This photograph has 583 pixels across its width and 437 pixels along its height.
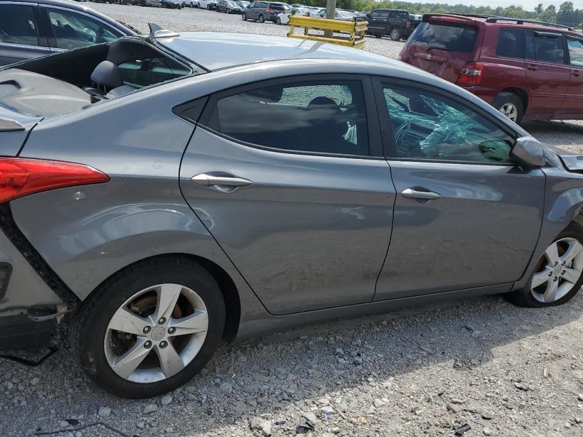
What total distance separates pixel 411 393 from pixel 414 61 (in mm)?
7944

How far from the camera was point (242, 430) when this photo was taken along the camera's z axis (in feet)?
9.35

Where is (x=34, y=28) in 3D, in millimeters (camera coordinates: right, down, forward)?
(-2645, -1955, 6379)

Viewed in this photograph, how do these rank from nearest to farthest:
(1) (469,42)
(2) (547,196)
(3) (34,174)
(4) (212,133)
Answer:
1. (3) (34,174)
2. (4) (212,133)
3. (2) (547,196)
4. (1) (469,42)

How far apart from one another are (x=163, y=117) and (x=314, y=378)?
5.13 feet

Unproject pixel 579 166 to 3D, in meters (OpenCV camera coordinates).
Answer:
(1.89, -0.34, 4.27)

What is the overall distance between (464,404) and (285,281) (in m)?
1.11

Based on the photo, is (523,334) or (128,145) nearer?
(128,145)

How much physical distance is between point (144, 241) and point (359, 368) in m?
1.49

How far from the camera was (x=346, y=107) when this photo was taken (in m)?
3.28

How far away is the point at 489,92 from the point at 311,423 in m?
7.90

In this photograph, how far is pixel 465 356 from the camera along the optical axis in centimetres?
370

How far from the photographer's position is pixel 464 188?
11.7ft

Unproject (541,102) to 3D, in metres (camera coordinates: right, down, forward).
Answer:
(3.97, -1.85, 10.31)

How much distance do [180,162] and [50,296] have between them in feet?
2.54

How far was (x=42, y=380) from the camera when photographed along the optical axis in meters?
2.99

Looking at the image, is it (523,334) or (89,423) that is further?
(523,334)

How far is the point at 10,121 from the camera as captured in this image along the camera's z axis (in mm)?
2426

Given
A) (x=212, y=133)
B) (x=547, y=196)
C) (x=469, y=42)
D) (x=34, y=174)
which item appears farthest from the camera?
(x=469, y=42)

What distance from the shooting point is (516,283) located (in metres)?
4.12

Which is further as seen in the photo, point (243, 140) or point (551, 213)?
point (551, 213)

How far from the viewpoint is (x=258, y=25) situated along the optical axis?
43889mm

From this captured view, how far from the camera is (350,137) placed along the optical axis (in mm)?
3255
